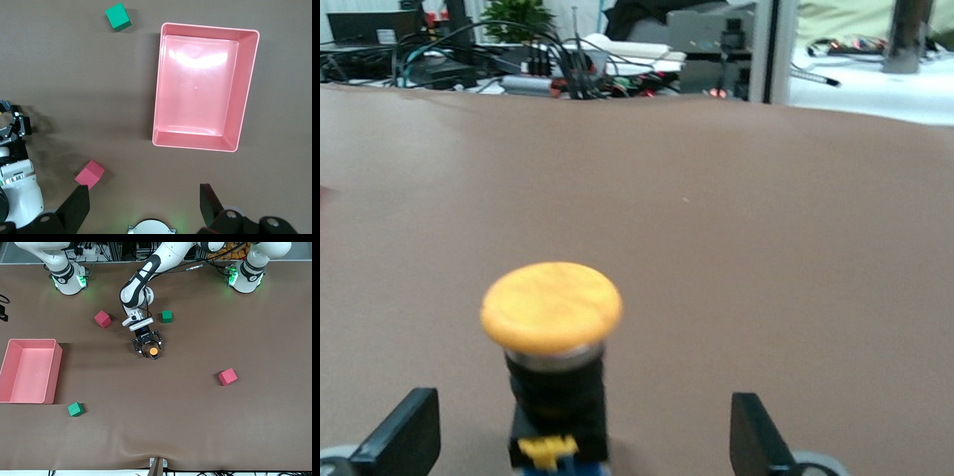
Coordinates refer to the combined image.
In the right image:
which one closer to camera, the point at (688,264) or the button at (554,306)? the button at (554,306)
How far back is the point at (415,106) relative to the point at (407,314), as seen by the camera (millimetres)? approx. 445 millimeters
Give me the depth of the point at (948,466). Use millimetres. approx. 173 millimeters
Which of the point at (518,216) and the point at (543,451) is at the greater distance from the camera? the point at (518,216)
Now find how far the button at (554,306) is from the point at (612,228). Use millimetres. approx. 211 millimeters
The point at (612,228) — depth (millimetres)? approx. 339 millimeters
